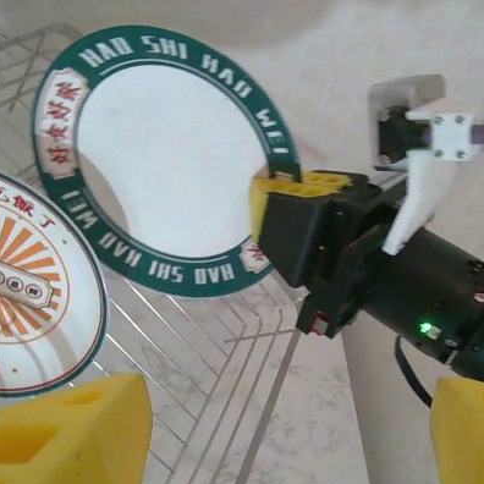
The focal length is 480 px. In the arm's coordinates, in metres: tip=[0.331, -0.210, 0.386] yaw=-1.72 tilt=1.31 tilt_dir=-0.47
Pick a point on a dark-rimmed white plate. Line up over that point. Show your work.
Dark-rimmed white plate: at (160, 157)
Where the gripper would land: left of the picture
Gap right in the picture ~ 0.035 m
Gap up in the picture ~ 0.202 m
Picture right, in the arm's axes = (cos(yaw), sin(yaw)) = (cos(-1.72), sin(-1.72)) = (-0.149, -0.989)
Picture up, in the arm's axes = (-sin(yaw), cos(yaw)) = (0.989, -0.149)
Move = gap right * picture right + gap up * picture up = 0.035 * (-0.149, -0.989) + 0.202 * (0.989, -0.149) = (0.195, -0.065) m
Target = tip + move = (0.331, -0.210) + (0.195, -0.065) = (0.526, -0.275) m
Distance to move = sqrt(0.195**2 + (-0.065)**2) = 0.206 m
Already lined up (within 0.02 m)? 0.206 >= 0.02, so no
